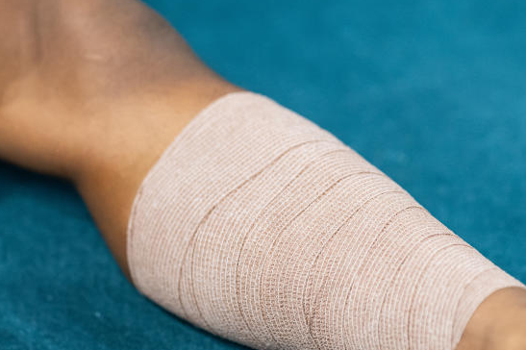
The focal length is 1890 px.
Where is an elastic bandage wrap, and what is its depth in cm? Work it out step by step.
Location: (302, 250)
Endpoints: (152, 171), (463, 329)
Size in pixels = √((463 - 152)² + (329 - 171)²) = 349 px
Real size ≈ 21.0 cm
Depth = focal length × real size / size in pixels = 1890 × 21.0 / 349 = 113.7 cm
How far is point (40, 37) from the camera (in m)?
1.263
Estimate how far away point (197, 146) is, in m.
1.186
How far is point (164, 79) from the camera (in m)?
1.227
